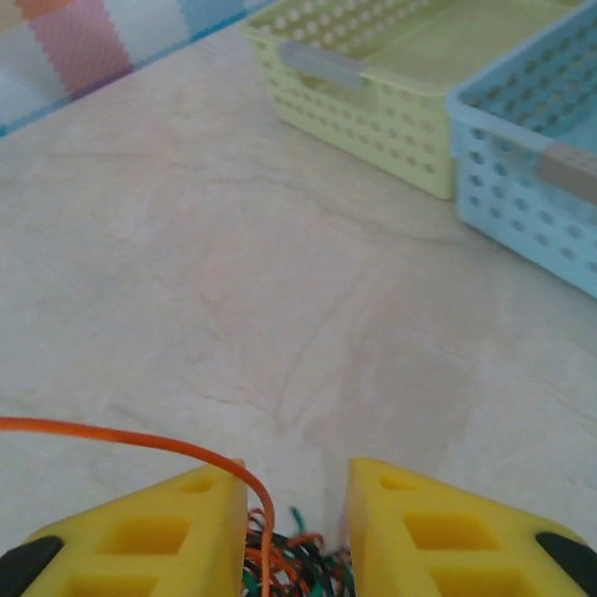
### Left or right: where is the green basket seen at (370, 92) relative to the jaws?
The answer is right.

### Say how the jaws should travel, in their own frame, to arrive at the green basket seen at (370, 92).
Move the gripper 4.7 cm to the right, 5.5 cm up and 25.6 cm forward.

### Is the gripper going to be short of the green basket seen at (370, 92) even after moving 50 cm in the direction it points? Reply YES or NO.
NO

